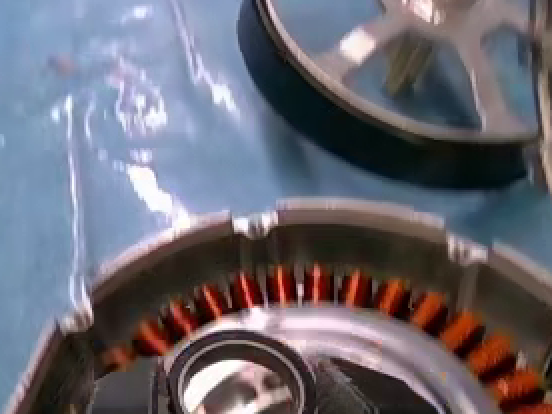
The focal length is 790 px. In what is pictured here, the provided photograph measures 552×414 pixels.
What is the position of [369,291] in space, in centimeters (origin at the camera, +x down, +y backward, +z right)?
(1.5, -13.8, 1.6)

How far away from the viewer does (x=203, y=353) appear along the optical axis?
0.354 ft

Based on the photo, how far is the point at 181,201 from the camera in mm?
191

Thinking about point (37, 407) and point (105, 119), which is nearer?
point (37, 407)

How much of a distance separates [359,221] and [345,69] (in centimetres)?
4.6

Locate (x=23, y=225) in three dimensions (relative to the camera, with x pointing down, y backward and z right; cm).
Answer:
(0.4, -18.7, -6.2)

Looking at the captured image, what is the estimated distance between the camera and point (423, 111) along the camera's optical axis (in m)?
0.199

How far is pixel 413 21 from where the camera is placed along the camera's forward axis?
0.600ft

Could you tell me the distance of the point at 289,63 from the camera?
0.570 feet

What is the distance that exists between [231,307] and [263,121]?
80 millimetres

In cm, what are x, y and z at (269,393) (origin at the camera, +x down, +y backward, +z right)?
(2.6, -11.1, -0.1)

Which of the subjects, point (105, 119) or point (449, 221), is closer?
point (449, 221)

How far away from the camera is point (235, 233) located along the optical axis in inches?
5.48

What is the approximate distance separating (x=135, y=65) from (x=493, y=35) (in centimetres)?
9.5

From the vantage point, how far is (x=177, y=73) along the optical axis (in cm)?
22.4

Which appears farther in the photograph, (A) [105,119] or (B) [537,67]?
(A) [105,119]

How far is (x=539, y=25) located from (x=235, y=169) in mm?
93

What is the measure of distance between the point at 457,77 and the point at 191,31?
7.8 cm

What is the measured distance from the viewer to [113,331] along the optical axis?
133 mm

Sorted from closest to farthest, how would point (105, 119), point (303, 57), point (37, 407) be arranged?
point (37, 407)
point (303, 57)
point (105, 119)

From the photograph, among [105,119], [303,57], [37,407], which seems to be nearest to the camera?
[37,407]

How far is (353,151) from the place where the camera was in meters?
0.175
